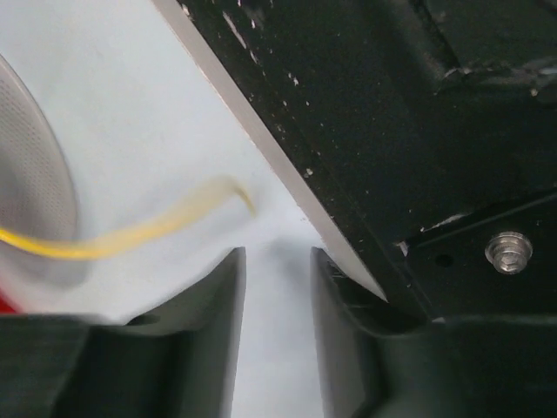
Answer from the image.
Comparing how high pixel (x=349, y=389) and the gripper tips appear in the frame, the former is lower.
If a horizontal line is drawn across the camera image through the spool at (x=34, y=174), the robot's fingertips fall below it.
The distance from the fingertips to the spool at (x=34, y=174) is 0.20 m.
